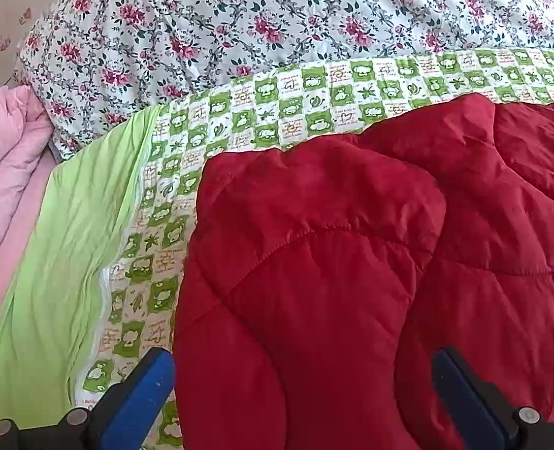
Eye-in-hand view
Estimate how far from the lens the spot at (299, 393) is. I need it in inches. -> 6.0 in
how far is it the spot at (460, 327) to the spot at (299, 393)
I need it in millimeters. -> 95 mm
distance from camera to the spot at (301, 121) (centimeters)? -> 45.2 cm
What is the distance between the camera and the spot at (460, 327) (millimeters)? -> 138 mm
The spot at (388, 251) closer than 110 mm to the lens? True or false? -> False
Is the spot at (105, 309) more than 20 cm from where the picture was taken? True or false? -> True
